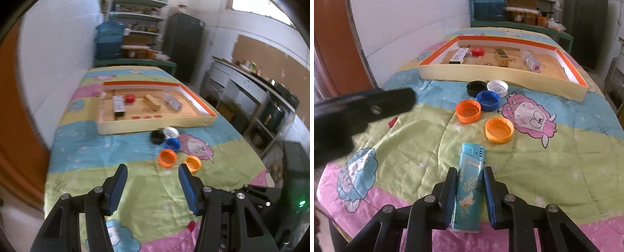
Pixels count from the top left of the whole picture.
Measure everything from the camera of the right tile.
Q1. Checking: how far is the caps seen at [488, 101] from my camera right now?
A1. Close to 18.9 centimetres.

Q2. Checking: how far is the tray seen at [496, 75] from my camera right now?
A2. Close to 20.6 centimetres.

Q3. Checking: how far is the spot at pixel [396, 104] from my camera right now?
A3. Close to 8.5 centimetres.

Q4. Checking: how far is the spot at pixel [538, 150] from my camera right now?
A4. Close to 13.6 centimetres.

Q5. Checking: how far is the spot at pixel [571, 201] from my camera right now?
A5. Close to 9.3 centimetres.

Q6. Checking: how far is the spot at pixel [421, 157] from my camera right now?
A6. Close to 14.3 centimetres.

